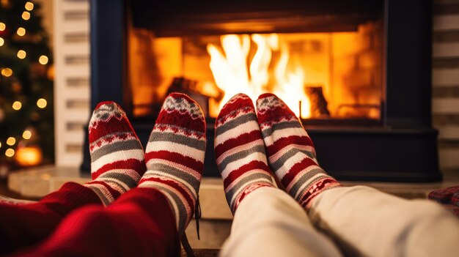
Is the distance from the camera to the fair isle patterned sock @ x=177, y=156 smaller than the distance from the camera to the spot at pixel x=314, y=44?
Yes
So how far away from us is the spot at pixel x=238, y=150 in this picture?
Approx. 1.17 meters
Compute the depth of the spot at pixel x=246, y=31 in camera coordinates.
Approx. 1.41 meters
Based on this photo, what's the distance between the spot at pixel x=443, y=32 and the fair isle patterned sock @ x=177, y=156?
Approx. 0.67 meters
